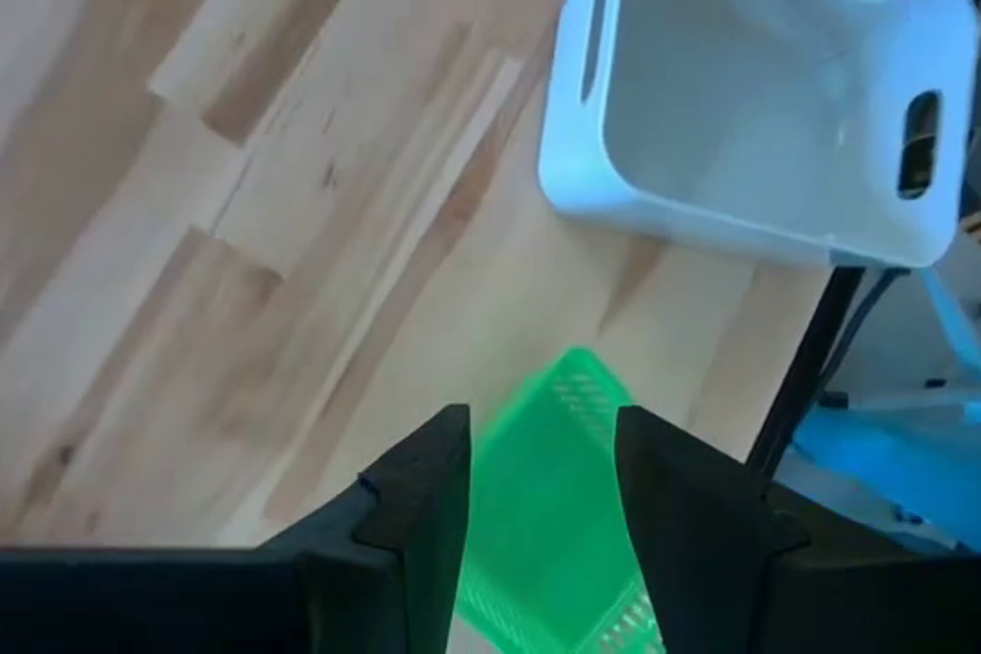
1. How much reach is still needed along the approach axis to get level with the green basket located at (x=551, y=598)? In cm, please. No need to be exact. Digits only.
15
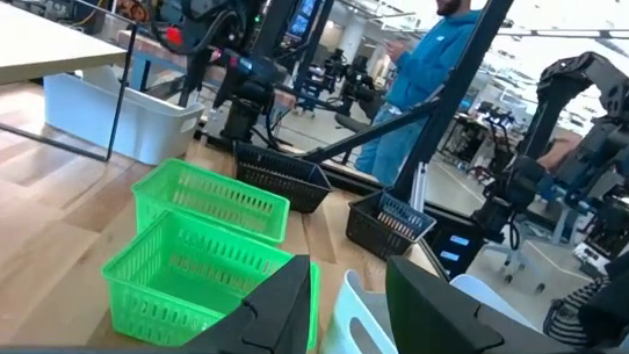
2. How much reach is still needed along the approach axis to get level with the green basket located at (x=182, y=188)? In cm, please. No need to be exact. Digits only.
34
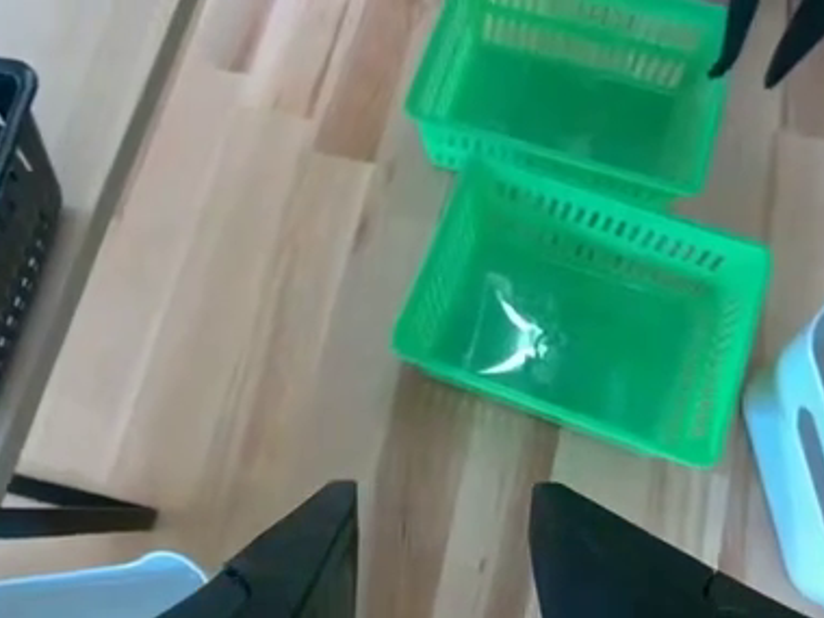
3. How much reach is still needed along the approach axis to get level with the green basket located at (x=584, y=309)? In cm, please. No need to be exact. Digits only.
28
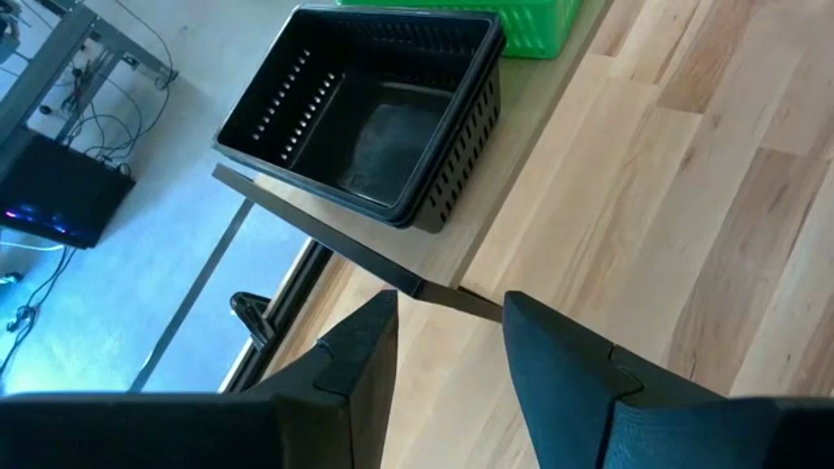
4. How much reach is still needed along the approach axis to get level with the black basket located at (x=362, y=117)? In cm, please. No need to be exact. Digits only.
21
